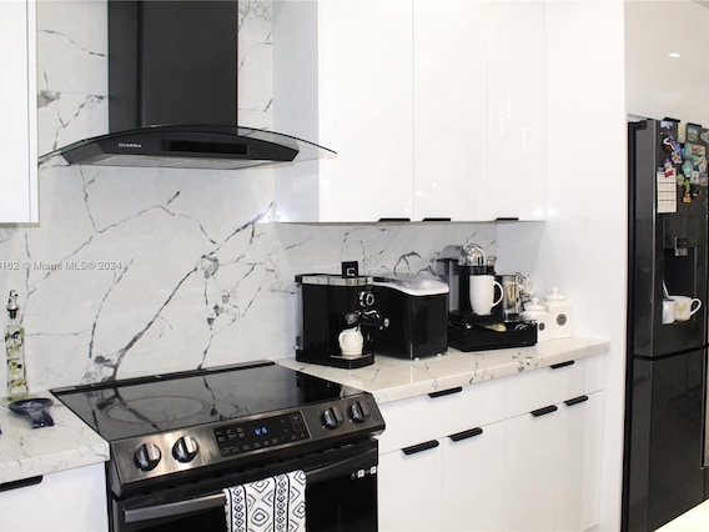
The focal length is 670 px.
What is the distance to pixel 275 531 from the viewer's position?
1.73 metres

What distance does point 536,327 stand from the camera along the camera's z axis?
9.23ft

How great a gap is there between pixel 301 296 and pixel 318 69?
0.82 m

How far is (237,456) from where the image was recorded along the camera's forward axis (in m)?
1.71

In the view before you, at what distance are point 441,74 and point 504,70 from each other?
0.38m

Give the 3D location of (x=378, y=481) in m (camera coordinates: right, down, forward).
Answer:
(0.08, 0.68, 2.11)

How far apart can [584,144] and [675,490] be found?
1.53 m

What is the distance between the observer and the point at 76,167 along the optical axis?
2171mm

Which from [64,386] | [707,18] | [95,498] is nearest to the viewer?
[95,498]

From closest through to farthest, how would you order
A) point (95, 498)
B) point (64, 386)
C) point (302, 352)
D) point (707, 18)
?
point (95, 498)
point (64, 386)
point (302, 352)
point (707, 18)

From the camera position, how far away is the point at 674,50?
2.93 metres

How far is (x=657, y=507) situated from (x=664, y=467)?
0.17 meters

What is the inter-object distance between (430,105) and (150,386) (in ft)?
4.72

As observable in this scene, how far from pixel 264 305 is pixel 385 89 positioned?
0.93 meters

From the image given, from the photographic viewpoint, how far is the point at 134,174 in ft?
7.47

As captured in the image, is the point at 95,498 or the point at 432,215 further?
the point at 432,215

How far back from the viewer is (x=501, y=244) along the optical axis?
10.9ft

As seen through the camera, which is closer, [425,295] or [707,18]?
[425,295]

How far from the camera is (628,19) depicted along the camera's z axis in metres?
2.72

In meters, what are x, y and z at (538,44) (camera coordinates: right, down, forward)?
(0.81, -0.98, 2.96)

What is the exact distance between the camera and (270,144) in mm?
2088

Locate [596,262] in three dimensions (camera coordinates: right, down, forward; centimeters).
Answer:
(103, -1, 287)

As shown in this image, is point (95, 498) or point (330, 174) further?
point (330, 174)
